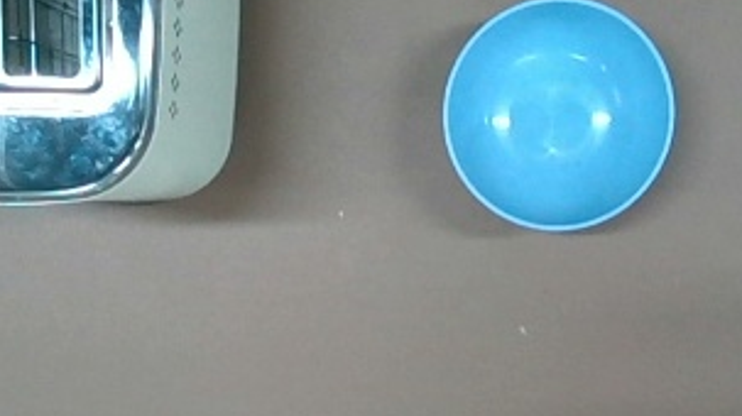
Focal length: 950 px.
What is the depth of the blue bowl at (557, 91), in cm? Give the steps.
Physical span ≈ 13.8 cm
Edge pixels: (444, 115), (674, 115)
Span in the image = 674 − 444 = 230 px
Distance from the camera = focal length × physical span ÷ span in the image = 950 × 13.8 ÷ 230 = 57.0 cm
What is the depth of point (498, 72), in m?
0.58
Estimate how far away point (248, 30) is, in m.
0.60
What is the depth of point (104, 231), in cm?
61.7
